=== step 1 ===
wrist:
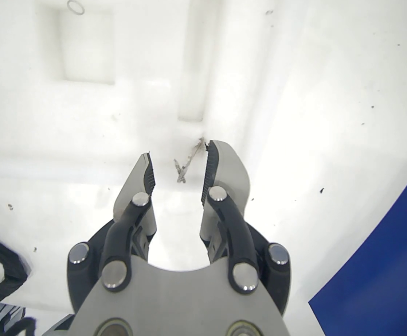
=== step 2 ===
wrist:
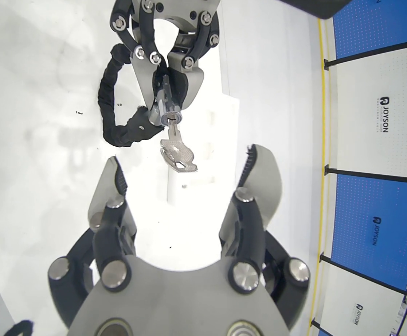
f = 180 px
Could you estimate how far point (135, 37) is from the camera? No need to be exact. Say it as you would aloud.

one hundred twenty-one millimetres

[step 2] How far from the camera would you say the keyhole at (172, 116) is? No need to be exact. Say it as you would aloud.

one hundred fifty millimetres

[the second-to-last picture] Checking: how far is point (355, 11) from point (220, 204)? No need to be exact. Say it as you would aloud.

two hundred seven millimetres

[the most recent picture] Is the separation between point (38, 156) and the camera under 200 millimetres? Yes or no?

no

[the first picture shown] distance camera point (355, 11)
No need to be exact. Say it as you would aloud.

one hundred thirty-eight millimetres

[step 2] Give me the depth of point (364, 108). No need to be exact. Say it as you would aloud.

two thousand two hundred forty-four millimetres

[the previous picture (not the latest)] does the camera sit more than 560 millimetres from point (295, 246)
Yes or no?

no

